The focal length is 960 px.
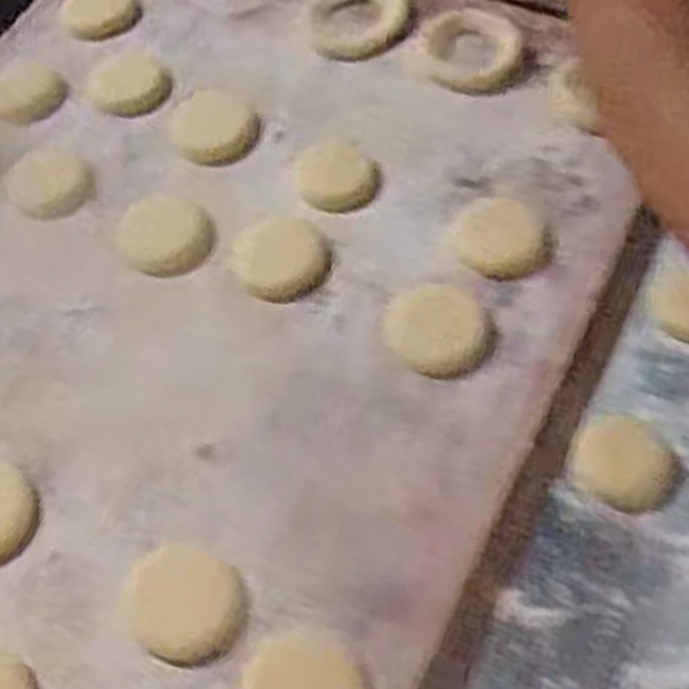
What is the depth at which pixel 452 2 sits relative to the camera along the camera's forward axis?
2.030 ft

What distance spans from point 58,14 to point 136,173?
0.534 ft

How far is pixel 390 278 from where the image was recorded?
516 millimetres

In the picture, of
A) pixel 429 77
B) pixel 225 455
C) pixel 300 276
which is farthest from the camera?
pixel 429 77

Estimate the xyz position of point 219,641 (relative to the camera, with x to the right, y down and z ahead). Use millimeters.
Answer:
(-54, 129, 420)

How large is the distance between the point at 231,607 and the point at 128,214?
238 mm

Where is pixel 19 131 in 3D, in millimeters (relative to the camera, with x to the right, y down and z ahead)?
(-199, -130, 581)

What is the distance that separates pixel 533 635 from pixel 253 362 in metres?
0.191

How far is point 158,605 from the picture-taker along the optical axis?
427 millimetres

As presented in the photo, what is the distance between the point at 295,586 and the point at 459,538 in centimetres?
7.7

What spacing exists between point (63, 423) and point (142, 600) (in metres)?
0.109

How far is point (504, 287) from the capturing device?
50.5cm

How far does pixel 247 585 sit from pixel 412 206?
0.230 m

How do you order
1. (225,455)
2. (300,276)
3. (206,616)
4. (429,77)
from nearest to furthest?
1. (206,616)
2. (225,455)
3. (300,276)
4. (429,77)

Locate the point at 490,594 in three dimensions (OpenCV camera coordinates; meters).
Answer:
(0.066, 0.113, 0.438)

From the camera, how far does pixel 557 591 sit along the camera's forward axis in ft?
1.446

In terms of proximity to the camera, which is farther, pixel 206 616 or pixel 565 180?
pixel 565 180

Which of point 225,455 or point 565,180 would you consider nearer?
point 225,455

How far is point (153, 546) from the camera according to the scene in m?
0.441

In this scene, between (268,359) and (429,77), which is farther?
(429,77)

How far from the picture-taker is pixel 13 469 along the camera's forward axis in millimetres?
472

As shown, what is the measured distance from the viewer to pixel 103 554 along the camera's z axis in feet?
1.448

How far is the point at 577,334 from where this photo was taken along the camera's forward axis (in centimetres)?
48.8
